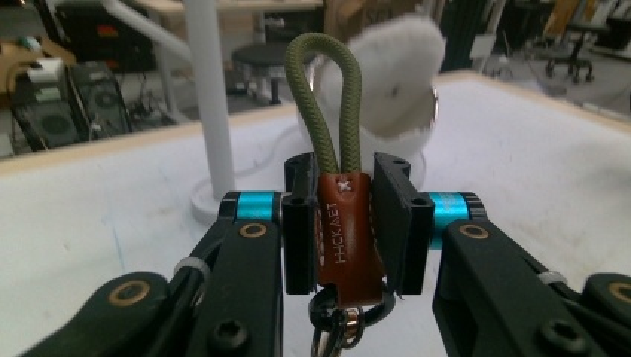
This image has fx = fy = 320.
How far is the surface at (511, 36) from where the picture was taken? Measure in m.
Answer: Around 3.378 meters.
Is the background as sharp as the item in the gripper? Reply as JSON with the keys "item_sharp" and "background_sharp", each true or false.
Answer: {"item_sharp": true, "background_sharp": false}
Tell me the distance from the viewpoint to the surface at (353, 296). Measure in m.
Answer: Around 0.089 meters.
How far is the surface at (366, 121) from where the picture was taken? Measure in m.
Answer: Around 0.336 meters.
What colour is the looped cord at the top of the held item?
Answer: The looped cord is olive green.
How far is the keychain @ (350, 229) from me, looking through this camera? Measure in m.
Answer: Around 0.095 meters.
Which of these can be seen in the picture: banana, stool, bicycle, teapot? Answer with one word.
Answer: Stool
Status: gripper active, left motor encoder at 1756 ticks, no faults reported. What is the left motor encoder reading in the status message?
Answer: 1756 ticks
